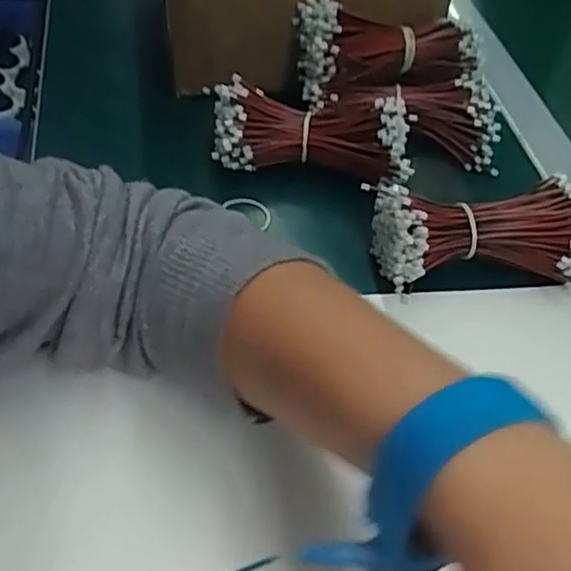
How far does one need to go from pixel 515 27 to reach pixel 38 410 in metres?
0.947

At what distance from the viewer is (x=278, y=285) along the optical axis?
0.779 ft

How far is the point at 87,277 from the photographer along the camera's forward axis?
26.5 cm

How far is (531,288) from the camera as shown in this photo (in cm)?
38.3

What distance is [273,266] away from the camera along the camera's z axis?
24.6 centimetres

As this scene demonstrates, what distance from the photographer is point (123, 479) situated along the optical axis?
28.9cm

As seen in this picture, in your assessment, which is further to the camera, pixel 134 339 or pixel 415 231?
pixel 415 231

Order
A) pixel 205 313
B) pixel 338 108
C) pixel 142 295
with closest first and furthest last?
pixel 205 313 < pixel 142 295 < pixel 338 108

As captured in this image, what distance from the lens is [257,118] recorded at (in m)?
0.415

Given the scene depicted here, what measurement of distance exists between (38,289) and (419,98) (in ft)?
0.999

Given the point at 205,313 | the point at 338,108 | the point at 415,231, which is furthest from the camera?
the point at 338,108

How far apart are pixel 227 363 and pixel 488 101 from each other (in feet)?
1.008

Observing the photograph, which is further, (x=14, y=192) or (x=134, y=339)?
(x=134, y=339)

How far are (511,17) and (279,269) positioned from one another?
0.878 m

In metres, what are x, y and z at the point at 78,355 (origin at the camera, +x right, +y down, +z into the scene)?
(-0.092, 0.032, 0.288)

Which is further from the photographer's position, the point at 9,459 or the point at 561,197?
the point at 561,197

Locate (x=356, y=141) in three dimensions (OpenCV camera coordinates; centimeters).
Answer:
(4.5, -9.0, 40.8)

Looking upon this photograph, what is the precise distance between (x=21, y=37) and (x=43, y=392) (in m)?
1.328

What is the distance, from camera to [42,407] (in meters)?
0.306

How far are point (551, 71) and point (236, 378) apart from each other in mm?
1130

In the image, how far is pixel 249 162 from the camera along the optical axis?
16.69 inches

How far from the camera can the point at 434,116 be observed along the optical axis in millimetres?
451

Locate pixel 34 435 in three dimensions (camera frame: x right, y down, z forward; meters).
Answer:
(-0.117, 0.070, 0.298)
